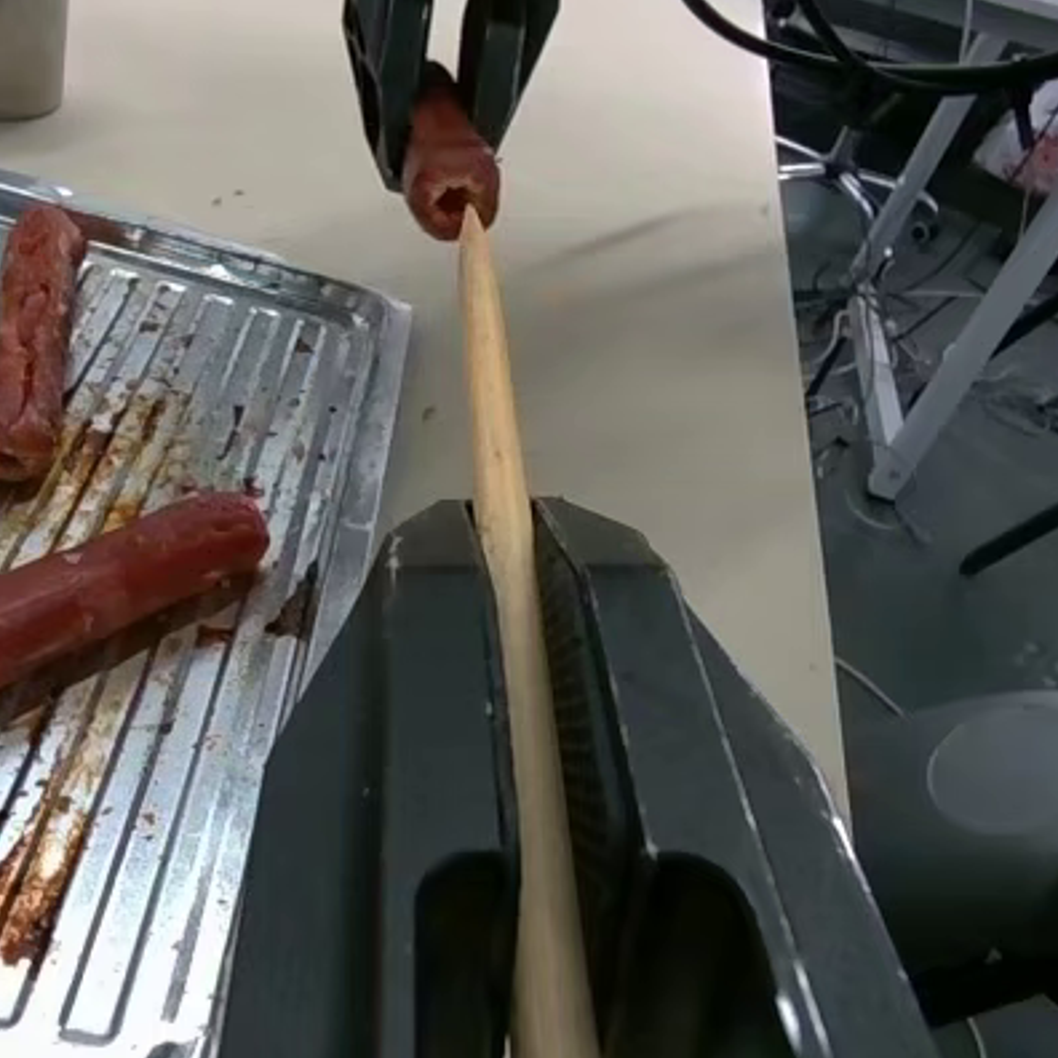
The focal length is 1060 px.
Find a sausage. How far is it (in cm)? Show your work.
Position in the image: (450, 158)
Edge pixels: (405, 165), (479, 136)
Size in pixels = √((479 - 405)² + (165 - 136)²) = 79 px
Real size ≈ 1.4 cm
Distance from the camera = focal length · real size / size in pixels = 1060 · 1.4 / 79 = 18.8 cm
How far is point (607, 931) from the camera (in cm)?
6.2
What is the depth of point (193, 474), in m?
0.229
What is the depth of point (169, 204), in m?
0.325
